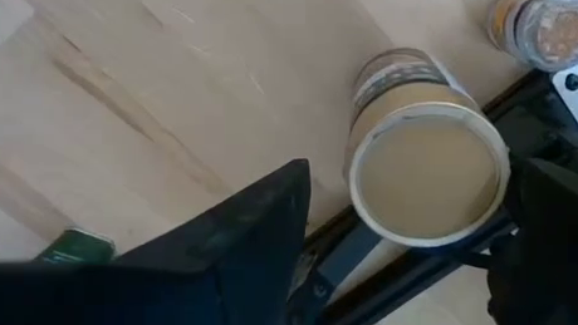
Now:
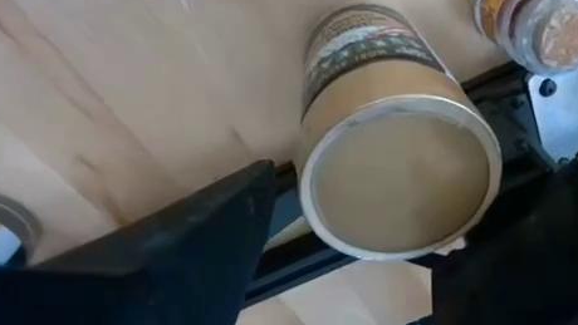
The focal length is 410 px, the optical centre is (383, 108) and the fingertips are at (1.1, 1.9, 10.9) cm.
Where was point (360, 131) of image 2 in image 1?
[383, 140]
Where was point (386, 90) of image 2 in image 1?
[396, 106]
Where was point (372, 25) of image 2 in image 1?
[392, 64]
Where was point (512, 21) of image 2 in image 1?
[514, 33]
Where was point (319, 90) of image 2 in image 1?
[355, 120]
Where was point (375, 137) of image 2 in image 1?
[395, 142]
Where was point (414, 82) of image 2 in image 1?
[418, 96]
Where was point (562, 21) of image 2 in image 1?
[551, 22]
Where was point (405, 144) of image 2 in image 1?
[420, 144]
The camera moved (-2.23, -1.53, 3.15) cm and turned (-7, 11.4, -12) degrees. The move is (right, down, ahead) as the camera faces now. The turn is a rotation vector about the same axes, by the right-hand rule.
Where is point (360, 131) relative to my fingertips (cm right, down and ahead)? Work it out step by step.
In image 1: (383, 140)
Lens distortion: small
With the camera's turn undone = (383, 140) rotated by (7, -11.4, 12) degrees = (299, 81)
Parallax in x = 299 - 360 = -61 px
Pixels from centre = 299 - 383 = -84 px
Depth = (focal length * move right - pixels from centre * move ahead) / parallax = (410 * (-2.23) - (-84) * 3.15) / (-61) = (-914.3 - (-264.6)) / (-61) = -649.7 / (-61) = 10.7 cm
Right of the camera = (x - centre x) * depth / focal length = (360 - 383) * 10.7 / 410 = -0.6 cm
Down from the camera = (y - centre y) * depth / focal length = (131 - 108) * 10.7 / 410 = 0.6 cm
Offset = (right, down, depth) - fingertips = (-0.6, 0.6, 10.7) - (1.1, 1.9, 10.9) = (-1.7, -1.3, -0.2) cm
If I closed now, would that point be between the fingertips? maybe
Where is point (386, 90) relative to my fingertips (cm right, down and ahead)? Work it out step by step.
In image 1: (396, 106)
Lens distortion: small
With the camera's turn undone = (396, 106) rotated by (7, -11.4, 12) degrees = (320, 50)
Parallax in x = 320 - 386 = -66 px
Pixels from centre = 320 - 383 = -63 px
Depth = (focal length * move right - pixels from centre * move ahead) / parallax = (410 * (-2.23) - (-63) * 3.15) / (-66) = (-914.3 - (-198.45)) / (-66) = -715.85 / (-66) = 10.8 cm
Right of the camera = (x - centre x) * depth / focal length = (386 - 383) * 10.8 / 410 = 0.1 cm
Down from the camera = (y - centre y) * depth / focal length = (90 - 108) * 10.8 / 410 = -0.5 cm
Offset = (right, down, depth) - fingertips = (0.1, -0.5, 10.8) - (1.1, 1.9, 10.9) = (-1.0, -2.4, -0.1) cm
If I closed now, would that point be between the fingertips? no
